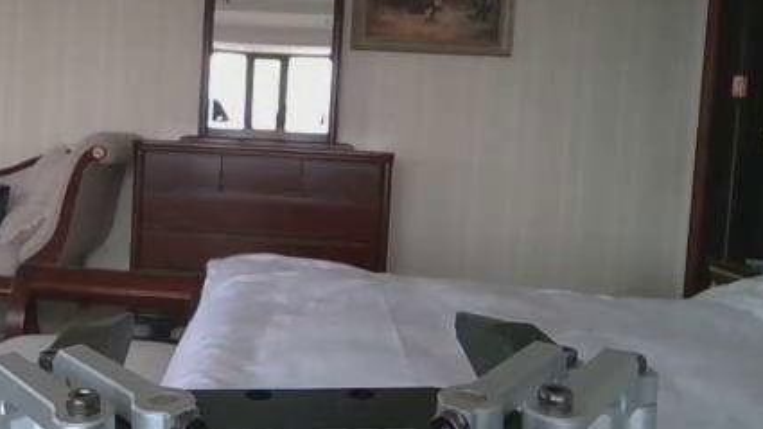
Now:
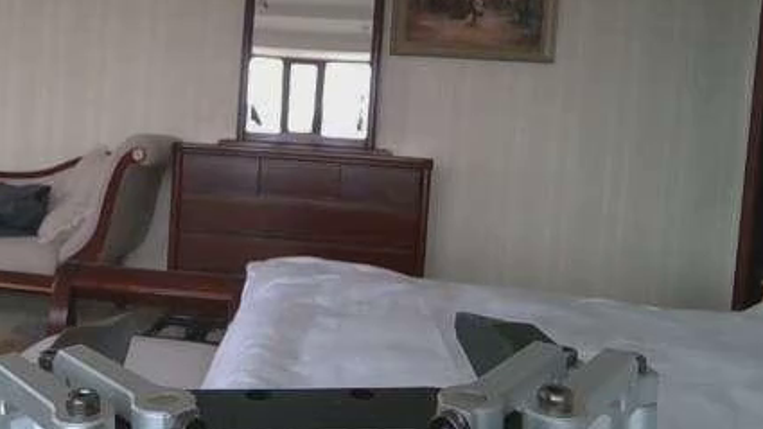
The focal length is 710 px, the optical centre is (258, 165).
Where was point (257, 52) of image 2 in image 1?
[219, 48]
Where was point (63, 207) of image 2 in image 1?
[23, 207]
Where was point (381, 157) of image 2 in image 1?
[343, 151]
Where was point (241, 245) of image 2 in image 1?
[203, 242]
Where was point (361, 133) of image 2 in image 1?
[323, 128]
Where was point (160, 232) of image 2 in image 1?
[122, 231]
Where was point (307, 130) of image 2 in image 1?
[270, 125]
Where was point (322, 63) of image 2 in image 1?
[284, 58]
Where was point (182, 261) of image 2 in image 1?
[144, 260]
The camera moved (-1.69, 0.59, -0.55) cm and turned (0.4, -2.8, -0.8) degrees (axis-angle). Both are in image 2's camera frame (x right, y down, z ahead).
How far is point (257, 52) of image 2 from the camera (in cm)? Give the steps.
Match in image 1: (219, 48)
Lens distortion: small
With the camera's turn undone = (219, 48) rotated by (-0.4, 2.8, 0.8) degrees = (255, 53)
Shift in x = 255 − 257 = -2 px, too small to triangulate
Depth ≈ 362.3 cm
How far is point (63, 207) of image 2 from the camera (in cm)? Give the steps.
Match in image 1: (23, 207)
Lens distortion: small
With the camera's turn undone = (23, 207) rotated by (-0.4, 2.8, 0.8) degrees = (60, 208)
Shift in x = 60 − 63 = -3 px, too small to triangulate
Depth ≈ 330.0 cm
